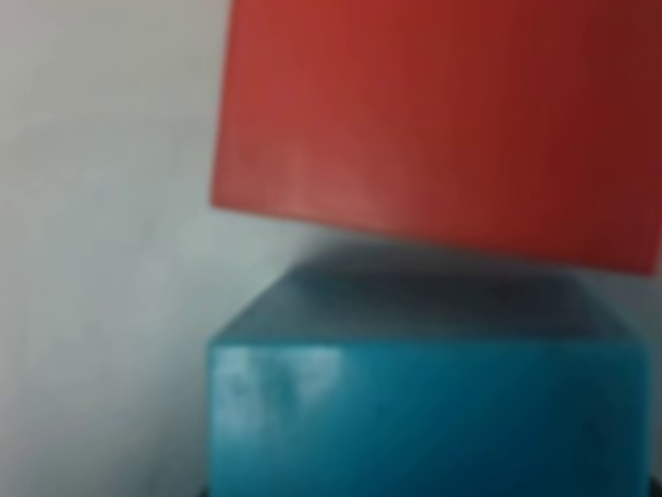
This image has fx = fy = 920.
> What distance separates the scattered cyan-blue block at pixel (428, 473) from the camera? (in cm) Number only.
9.8
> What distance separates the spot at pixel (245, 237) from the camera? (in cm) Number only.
12.9
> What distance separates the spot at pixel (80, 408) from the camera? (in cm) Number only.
13.5
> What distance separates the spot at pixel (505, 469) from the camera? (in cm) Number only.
9.7
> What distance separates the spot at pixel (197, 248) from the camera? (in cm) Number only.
13.0
